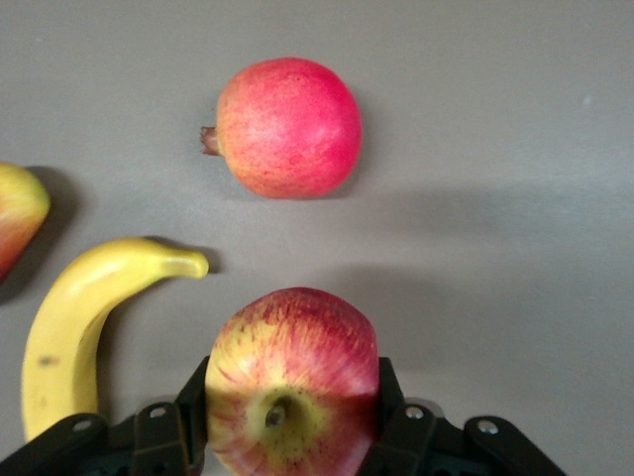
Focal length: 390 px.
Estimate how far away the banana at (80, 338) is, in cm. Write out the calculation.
Actual span: about 13.5 cm
Opposite edges: (22, 413), (157, 243)
Span in pixels = sqrt((157 - 22)^2 + (413 - 243)^2) = 217 px
Depth = focal length * actual span / span in pixels = 390 * 13.5 / 217 = 24.3 cm
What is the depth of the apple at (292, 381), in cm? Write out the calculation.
Actual span: about 5.8 cm
Opposite edges: (206, 381), (377, 381)
Span in pixels = 377 - 206 = 171 px
Depth = focal length * actual span / span in pixels = 390 * 5.8 / 171 = 13.2 cm
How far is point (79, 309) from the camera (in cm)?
22.9
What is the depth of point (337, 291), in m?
0.255
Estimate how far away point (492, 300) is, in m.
0.250
